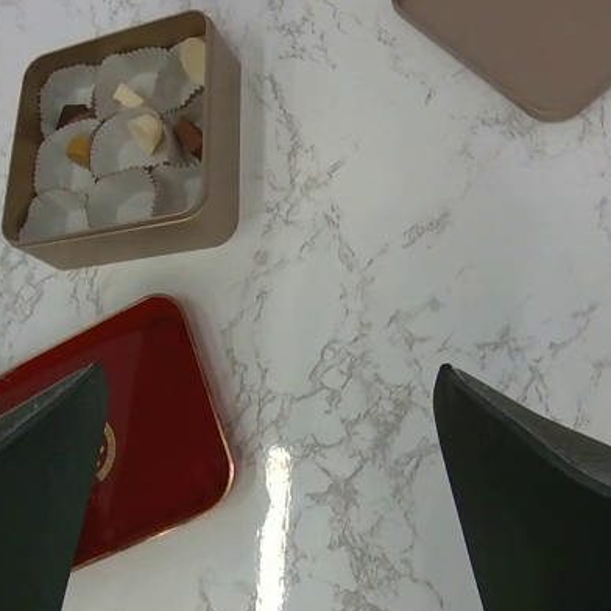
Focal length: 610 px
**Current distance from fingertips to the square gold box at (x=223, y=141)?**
~13.7 inches

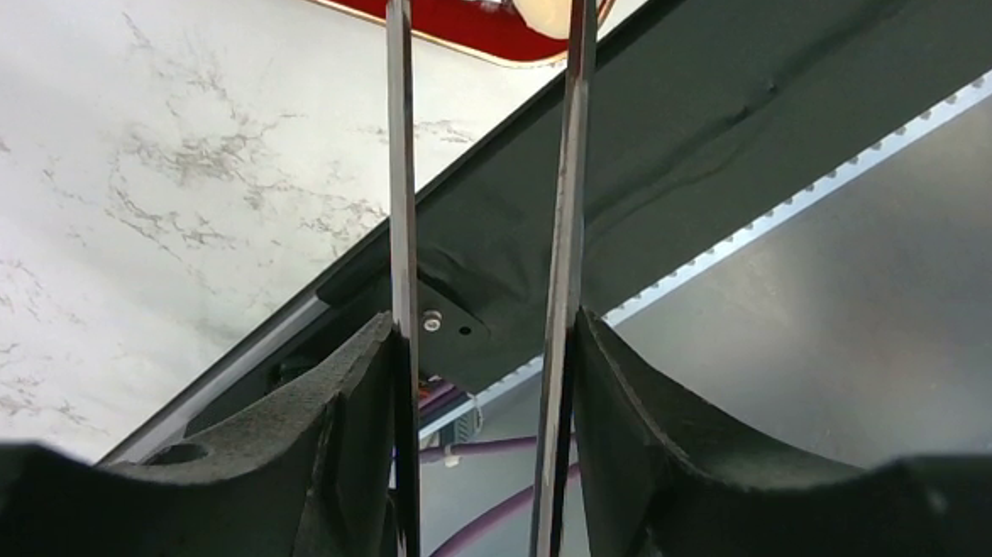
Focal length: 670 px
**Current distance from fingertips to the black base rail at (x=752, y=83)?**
~7.1 inches

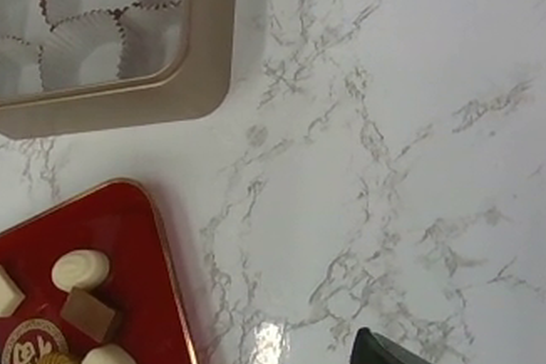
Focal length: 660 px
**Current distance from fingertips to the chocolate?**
~10.3 inches

